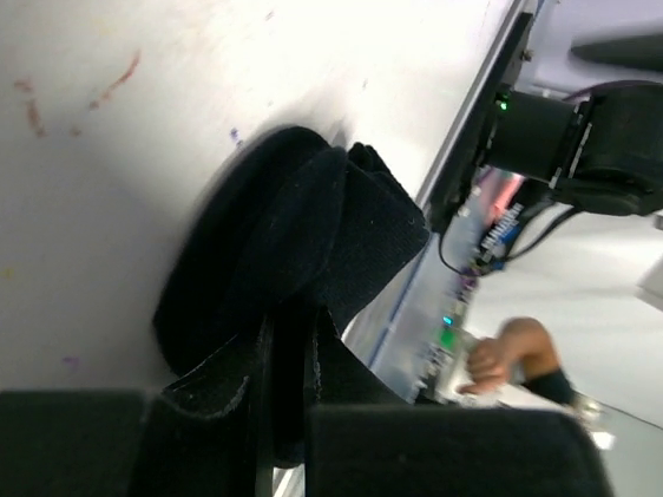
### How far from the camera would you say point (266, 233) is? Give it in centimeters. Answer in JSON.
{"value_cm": 12.3}

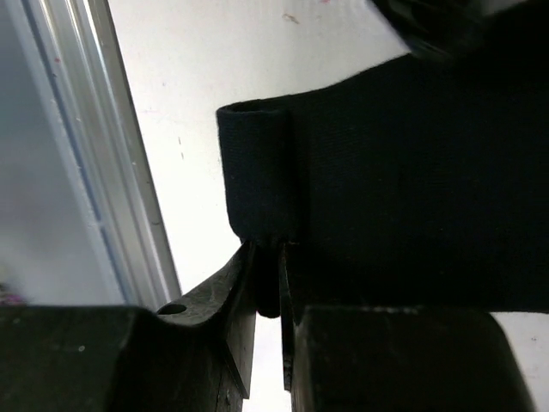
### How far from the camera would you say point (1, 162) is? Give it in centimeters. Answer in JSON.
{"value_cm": 36.1}

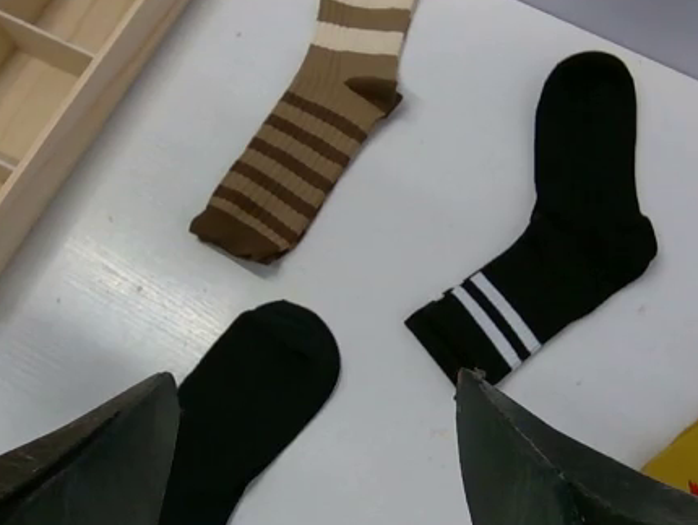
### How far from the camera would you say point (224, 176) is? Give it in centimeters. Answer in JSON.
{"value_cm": 50.9}

